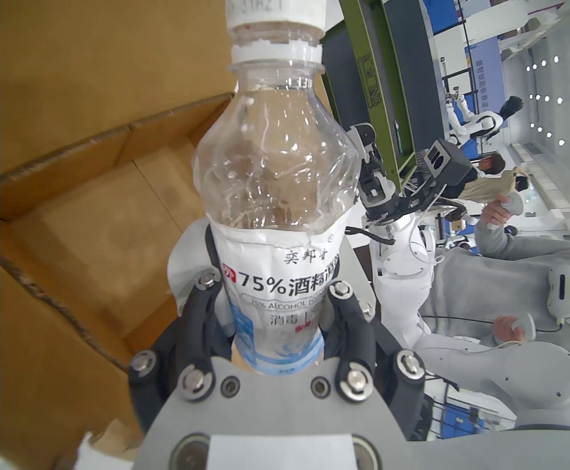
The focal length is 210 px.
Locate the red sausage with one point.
I can't answer that: there isn't a red sausage in the photo.
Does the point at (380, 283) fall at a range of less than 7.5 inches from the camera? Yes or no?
no
